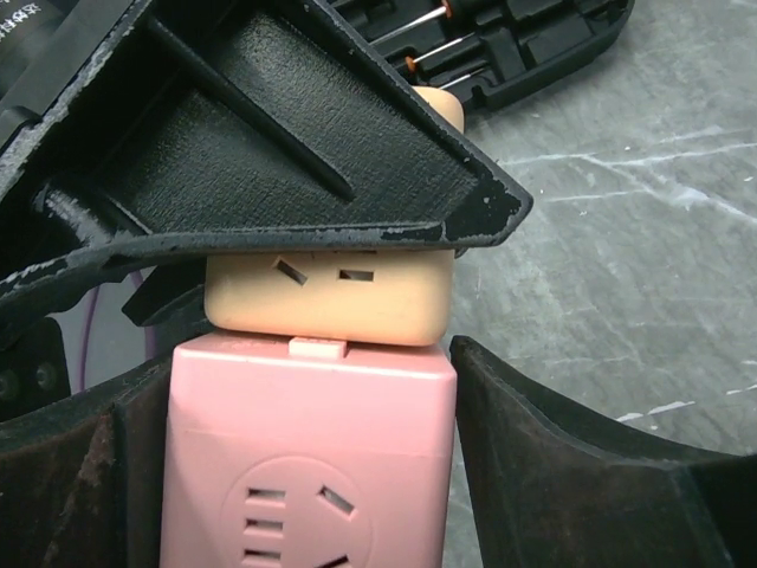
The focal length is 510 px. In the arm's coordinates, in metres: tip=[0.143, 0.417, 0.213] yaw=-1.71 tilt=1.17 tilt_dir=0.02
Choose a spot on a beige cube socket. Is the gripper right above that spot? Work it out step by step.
Beige cube socket: at (350, 296)
Where the gripper would land: (331, 346)
Gap right in the picture ≈ 0.021 m
Gap up in the picture ≈ 0.004 m
Picture right, in the arm's axes = (cos(yaw), sin(yaw)) = (cos(-1.71), sin(-1.71)) = (-0.139, -0.990)
Picture up, in the arm's axes = (-sin(yaw), cos(yaw)) = (0.990, -0.139)
Move = gap right · picture right + gap up · picture up = 0.021 · (-0.139, -0.990) + 0.004 · (0.990, -0.139) = (0.001, -0.021) m
New position = tip + move = (0.143, 0.417) + (0.001, -0.021) = (0.144, 0.396) m
Length of the move = √(0.001² + (-0.021)²) = 0.021 m
Lined up (within 0.02 m)? 0.021 ≥ 0.02, so no
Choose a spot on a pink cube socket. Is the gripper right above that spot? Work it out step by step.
Pink cube socket: at (311, 419)
Where the gripper would land: (331, 346)
Gap right in the picture ≈ 0.013 m (measured in the arm's xy plane; from this camera angle, the point appears left of the landing spot)
Gap up in the picture ≈ -0.021 m
Picture right, in the arm's axes = (cos(yaw), sin(yaw)) = (cos(-1.71), sin(-1.71)) = (-0.139, -0.990)
Picture up, in the arm's axes = (-sin(yaw), cos(yaw)) = (0.990, -0.139)
Move = gap right · picture right + gap up · picture up = 0.013 · (-0.139, -0.990) + (-0.021) · (0.990, -0.139) = (-0.023, -0.010) m
New position = tip + move = (0.143, 0.417) + (-0.023, -0.010) = (0.120, 0.407) m
Length of the move = √((-0.023)² + (-0.010)²) = 0.025 m
Lined up (within 0.02 m)? 0.025 ≥ 0.02, so no
